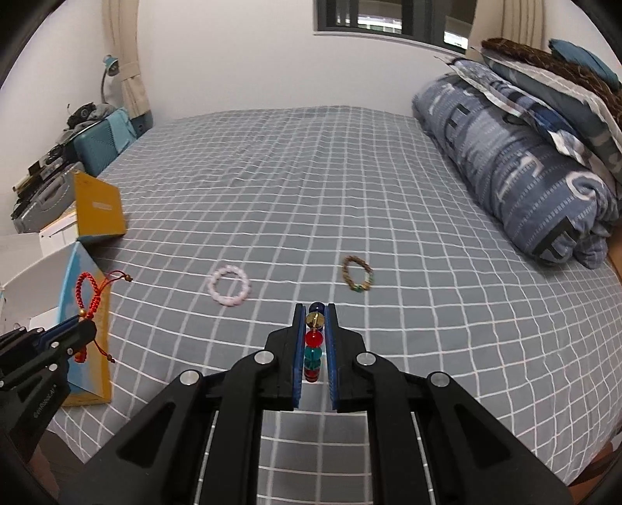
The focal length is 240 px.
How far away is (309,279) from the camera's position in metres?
0.355

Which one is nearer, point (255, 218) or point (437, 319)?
point (437, 319)

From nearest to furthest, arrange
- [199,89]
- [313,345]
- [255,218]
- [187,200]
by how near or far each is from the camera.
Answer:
[313,345], [255,218], [187,200], [199,89]

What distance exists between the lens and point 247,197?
0.536 metres

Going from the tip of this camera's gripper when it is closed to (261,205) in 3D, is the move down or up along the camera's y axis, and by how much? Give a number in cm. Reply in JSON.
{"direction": "up", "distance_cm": 14.0}

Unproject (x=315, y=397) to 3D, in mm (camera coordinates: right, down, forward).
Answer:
(-3, 161, 232)

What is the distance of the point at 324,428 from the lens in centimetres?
20.6

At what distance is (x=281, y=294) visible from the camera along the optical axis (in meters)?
0.334

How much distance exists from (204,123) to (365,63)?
2.545ft

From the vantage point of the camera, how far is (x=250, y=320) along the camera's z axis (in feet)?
0.990

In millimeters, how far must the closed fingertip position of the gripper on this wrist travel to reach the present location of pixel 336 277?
230

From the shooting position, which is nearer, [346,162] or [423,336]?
[423,336]

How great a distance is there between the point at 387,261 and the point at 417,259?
0.188ft

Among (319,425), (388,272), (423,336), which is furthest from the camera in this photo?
(388,272)

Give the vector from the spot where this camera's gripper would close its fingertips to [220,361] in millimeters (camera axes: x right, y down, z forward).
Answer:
(-121, 98, 127)

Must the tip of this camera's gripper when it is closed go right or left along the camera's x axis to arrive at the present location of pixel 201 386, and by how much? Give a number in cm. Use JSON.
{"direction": "left", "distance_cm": 3.7}

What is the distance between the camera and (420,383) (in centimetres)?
6.4

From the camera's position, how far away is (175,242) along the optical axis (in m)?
0.418

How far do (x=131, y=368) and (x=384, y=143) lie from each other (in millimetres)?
902

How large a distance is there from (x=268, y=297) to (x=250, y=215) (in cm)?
21.9

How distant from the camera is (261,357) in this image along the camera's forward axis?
0.240ft

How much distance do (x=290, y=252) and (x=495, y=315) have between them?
13.77 inches

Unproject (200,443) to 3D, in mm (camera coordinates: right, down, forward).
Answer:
(-33, 53, 45)

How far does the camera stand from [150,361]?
24.1cm

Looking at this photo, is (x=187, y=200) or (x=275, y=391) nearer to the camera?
(x=275, y=391)

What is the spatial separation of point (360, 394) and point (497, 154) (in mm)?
597

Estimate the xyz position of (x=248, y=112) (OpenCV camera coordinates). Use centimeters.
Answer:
(-32.5, -66.0, 94.8)
